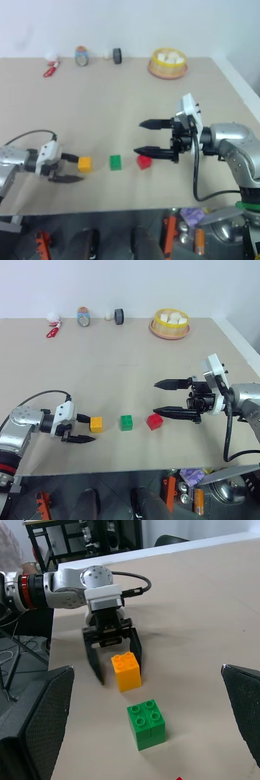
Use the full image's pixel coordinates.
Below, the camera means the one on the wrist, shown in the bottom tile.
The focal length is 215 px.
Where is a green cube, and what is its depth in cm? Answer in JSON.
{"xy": [146, 725], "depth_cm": 20.0}
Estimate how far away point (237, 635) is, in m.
0.344
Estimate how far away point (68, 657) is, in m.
0.352
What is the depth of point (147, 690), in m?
0.276
